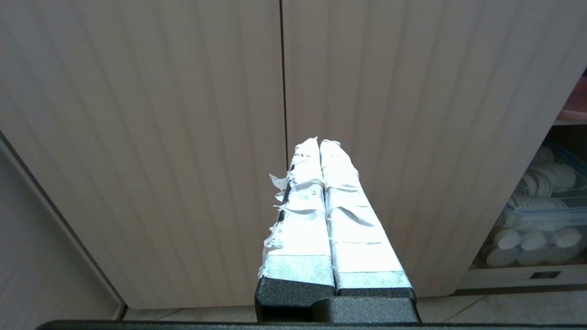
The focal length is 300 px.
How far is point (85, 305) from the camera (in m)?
0.681
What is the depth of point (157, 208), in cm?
54.1
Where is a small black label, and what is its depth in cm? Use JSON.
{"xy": [541, 274], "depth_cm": 76.9}
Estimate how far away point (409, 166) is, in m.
0.504
